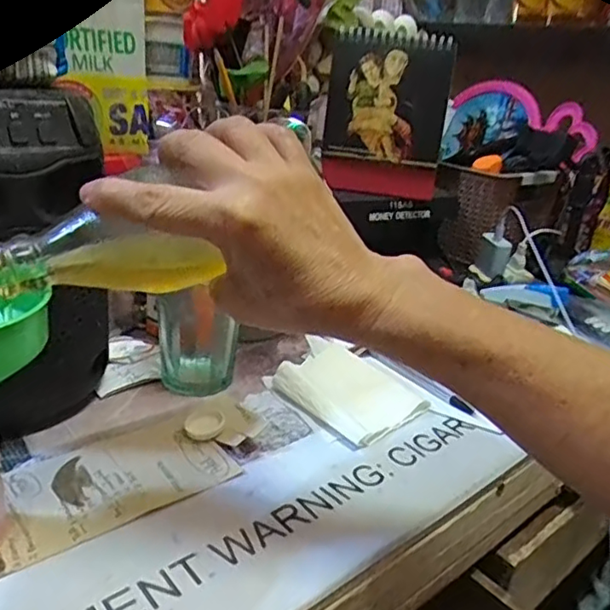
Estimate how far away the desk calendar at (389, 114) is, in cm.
64.9
